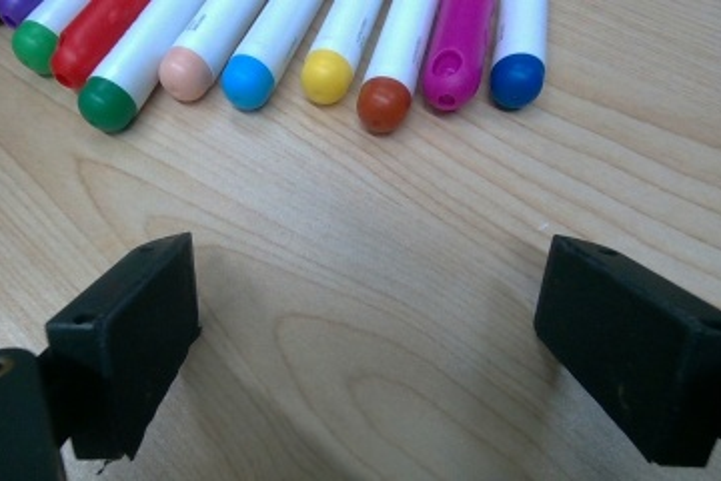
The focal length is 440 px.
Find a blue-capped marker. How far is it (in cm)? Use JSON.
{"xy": [517, 75], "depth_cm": 12.3}
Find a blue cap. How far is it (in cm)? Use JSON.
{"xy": [245, 79], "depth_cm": 12.3}
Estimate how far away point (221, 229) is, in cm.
11.4
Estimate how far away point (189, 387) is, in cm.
9.6
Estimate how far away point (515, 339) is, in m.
0.10
